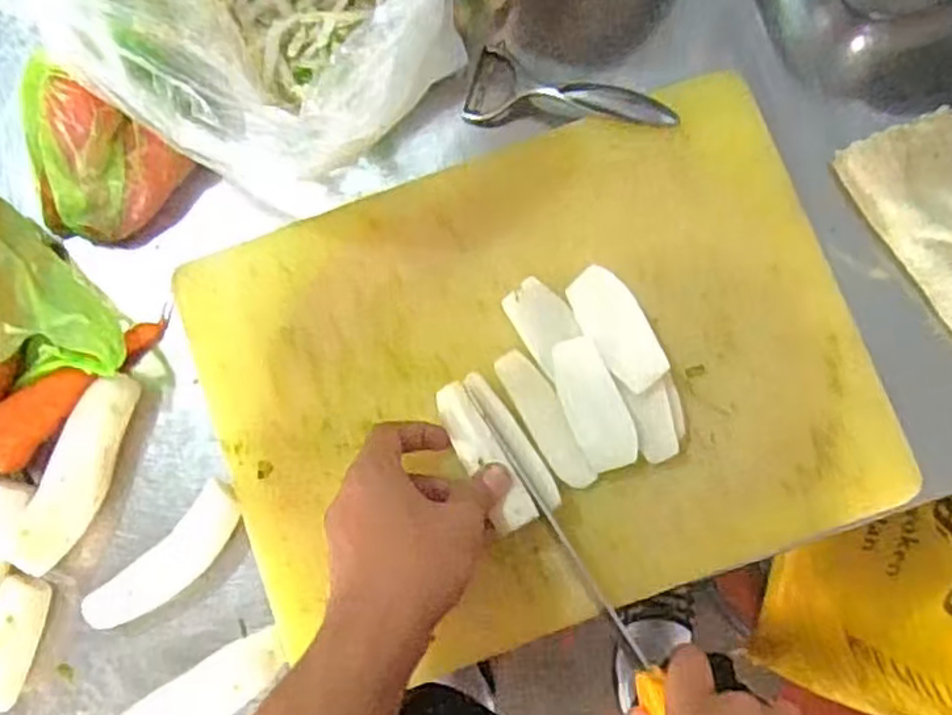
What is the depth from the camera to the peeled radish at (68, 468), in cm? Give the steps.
Edges: (138, 381), (15, 567)
True size across the line of sight ≈ 14.0 cm
Size in the image = √((138 - 15)² + (567 - 381)²) = 223 px
Focal length ≈ 810 px
Distance = focal length · true size / size in the image = 810 · 14.0 / 223 = 50.9 cm
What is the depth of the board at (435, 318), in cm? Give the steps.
Edges: (237, 496), (833, 280)
True size across the line of sight ≈ 39.8 cm
Size in the image = √((833 - 237)² + (496 - 280)²) = 634 px
Distance = focal length · true size / size in the image = 810 · 39.8 / 634 = 50.8 cm
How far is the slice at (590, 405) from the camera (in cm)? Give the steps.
Edges: (566, 340), (621, 468)
True size across the line of sight ≈ 8.7 cm
Size in the image = √((621 - 566)² + (468 - 340)²) = 139 px
Distance = focal length · true size / size in the image = 810 · 8.7 / 139 = 50.7 cm
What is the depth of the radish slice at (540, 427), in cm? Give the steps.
Edges: (508, 352), (585, 488)
True size across the line of sight ≈ 9.8 cm
Size in the image = √((585 - 508)² + (488 - 352)²) = 156 px
Distance = focal length · true size / size in the image = 810 · 9.8 / 156 = 50.9 cm
